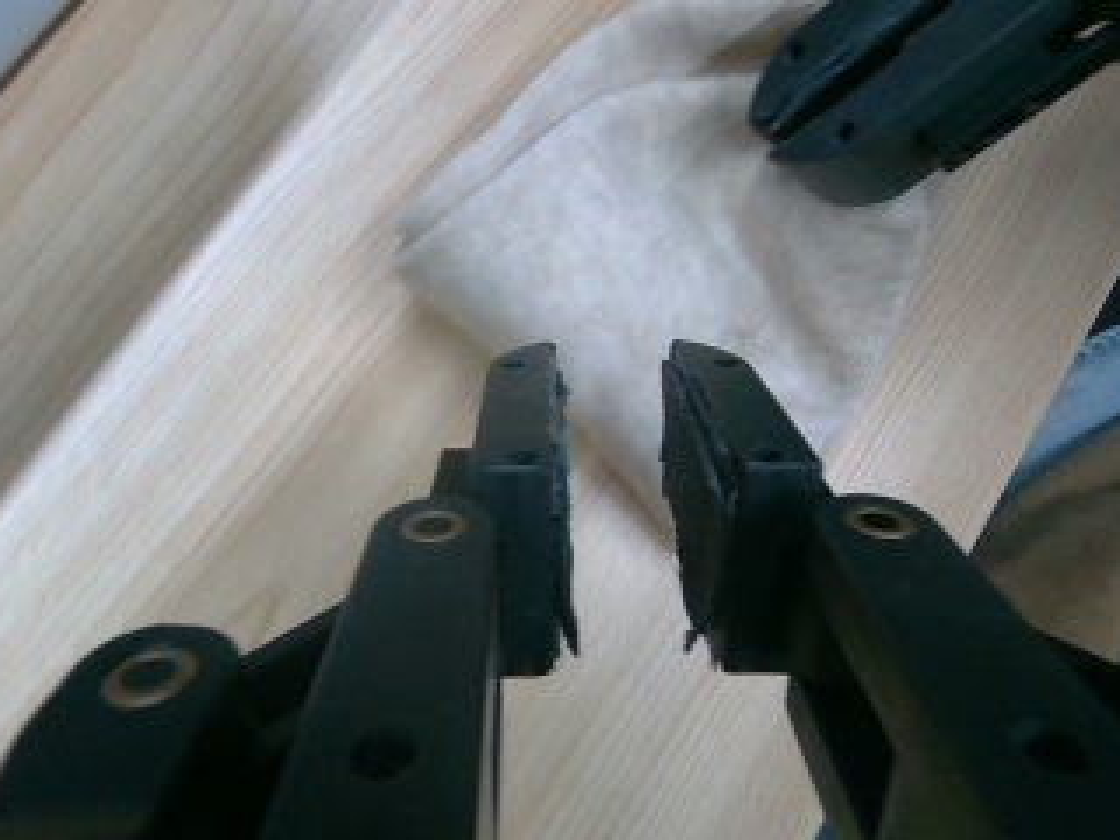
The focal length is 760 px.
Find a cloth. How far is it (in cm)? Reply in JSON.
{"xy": [614, 236], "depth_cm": 13.3}
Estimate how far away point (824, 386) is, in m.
0.16
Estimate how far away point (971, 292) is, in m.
0.18
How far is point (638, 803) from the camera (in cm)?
15.8
